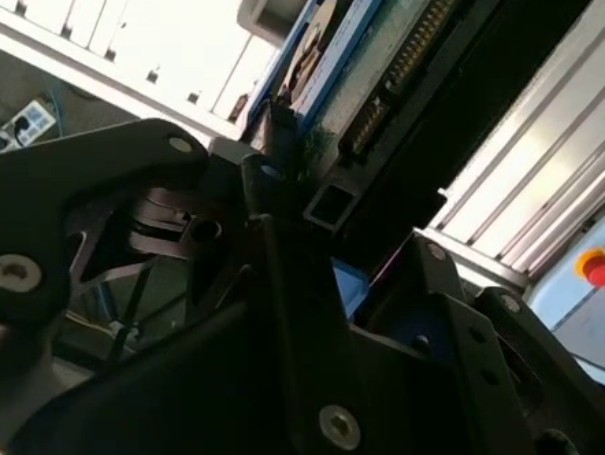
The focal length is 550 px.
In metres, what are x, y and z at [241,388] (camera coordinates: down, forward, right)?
(0.021, 0.073, -0.008)

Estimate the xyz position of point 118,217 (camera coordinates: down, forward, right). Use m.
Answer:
(-0.002, 0.103, -0.035)

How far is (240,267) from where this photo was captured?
9.7 centimetres

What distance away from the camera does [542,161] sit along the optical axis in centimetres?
52.6

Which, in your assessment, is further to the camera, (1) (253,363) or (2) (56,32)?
(2) (56,32)

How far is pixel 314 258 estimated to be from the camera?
0.094 metres

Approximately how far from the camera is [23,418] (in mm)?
63

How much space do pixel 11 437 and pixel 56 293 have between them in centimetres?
1.7

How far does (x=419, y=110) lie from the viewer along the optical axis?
107 mm

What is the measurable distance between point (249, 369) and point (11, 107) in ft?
4.977

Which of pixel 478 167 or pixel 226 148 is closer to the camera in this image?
pixel 226 148

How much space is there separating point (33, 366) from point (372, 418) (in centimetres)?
4.3

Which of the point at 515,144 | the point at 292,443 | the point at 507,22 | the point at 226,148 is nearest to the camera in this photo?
the point at 292,443

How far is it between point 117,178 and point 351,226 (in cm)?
5.1

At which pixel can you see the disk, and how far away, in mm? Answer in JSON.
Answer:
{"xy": [429, 22], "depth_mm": 102}

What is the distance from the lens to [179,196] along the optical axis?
107 millimetres

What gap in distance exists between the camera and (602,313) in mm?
589

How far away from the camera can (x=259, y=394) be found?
7.3 centimetres
